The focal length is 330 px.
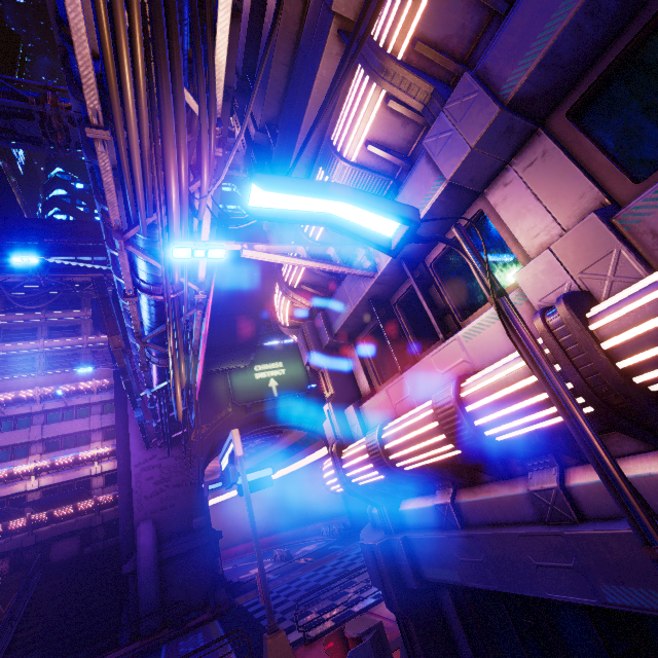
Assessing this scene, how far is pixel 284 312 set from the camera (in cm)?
927

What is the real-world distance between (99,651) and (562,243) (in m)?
29.6

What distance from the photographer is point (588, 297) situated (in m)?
2.81

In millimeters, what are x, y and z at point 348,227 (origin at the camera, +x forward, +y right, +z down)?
(2762, 160, -850)

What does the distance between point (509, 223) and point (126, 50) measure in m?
4.69

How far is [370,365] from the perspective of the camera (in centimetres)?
718

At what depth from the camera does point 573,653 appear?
13.5 ft

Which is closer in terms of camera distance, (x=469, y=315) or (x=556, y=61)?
(x=556, y=61)

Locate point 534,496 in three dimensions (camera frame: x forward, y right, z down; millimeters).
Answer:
(3834, 2390, 1947)

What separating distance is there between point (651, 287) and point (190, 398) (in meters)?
18.8

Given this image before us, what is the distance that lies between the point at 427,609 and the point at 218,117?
958 cm

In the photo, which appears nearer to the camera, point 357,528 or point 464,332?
point 464,332

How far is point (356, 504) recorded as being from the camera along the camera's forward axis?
3045 centimetres

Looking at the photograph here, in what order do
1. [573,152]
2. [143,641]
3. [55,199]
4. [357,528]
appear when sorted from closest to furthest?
[573,152] < [143,641] < [357,528] < [55,199]

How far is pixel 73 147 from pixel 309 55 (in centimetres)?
1700

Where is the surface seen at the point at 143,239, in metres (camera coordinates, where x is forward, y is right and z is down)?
(8.31, -4.69, -2.27)

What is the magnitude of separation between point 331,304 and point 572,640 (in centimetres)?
625

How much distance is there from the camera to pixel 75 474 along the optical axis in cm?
3288

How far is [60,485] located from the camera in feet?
106

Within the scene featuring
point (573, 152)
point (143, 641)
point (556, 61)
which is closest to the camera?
point (556, 61)

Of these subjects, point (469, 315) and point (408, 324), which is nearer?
point (469, 315)

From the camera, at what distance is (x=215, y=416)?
28000 mm

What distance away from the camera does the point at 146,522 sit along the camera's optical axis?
894 inches
